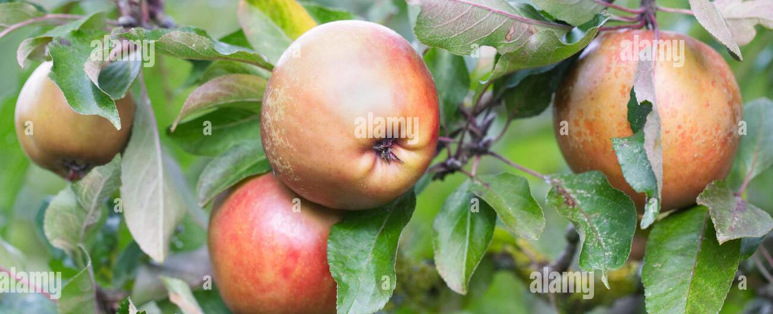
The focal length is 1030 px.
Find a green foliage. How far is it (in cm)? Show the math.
Location: (595, 219)
Edges: (572, 174), (621, 265)
Size in pixels = √((621 - 572)² + (265 - 174)²) = 103 px
Real size ≈ 4.0 cm
Depth = focal length · real size / size in pixels = 1030 · 4.0 / 103 = 40.0 cm
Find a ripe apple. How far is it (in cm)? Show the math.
Location: (350, 115)
Edges: (345, 208), (355, 21)
Size in pixels = √((355 - 345)² + (208 - 21)²) = 187 px
Real size ≈ 6.9 cm
Depth = focal length · real size / size in pixels = 1030 · 6.9 / 187 = 38.0 cm
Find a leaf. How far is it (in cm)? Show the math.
Location: (150, 184)
Edges: (141, 82), (157, 261)
Size in pixels = √((157 - 141)² + (261 - 82)²) = 180 px
Real size ≈ 8.0 cm
Depth = focal length · real size / size in pixels = 1030 · 8.0 / 180 = 45.8 cm
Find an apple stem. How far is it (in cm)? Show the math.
Location: (518, 165)
Edges: (489, 152), (547, 179)
Size in pixels = √((547 - 489)² + (179 - 152)²) = 64 px
Real size ≈ 2.8 cm
Depth = focal length · real size / size in pixels = 1030 · 2.8 / 64 = 45.1 cm
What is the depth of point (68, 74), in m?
0.40
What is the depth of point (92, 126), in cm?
44.2
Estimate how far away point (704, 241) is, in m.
0.41
